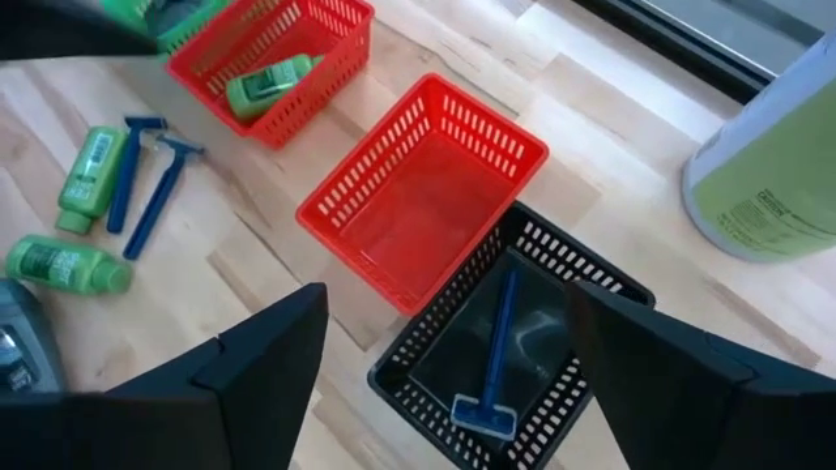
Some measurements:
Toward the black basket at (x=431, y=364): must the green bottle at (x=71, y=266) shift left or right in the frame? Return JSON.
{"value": "right"}
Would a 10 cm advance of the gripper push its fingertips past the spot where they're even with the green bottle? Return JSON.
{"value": false}
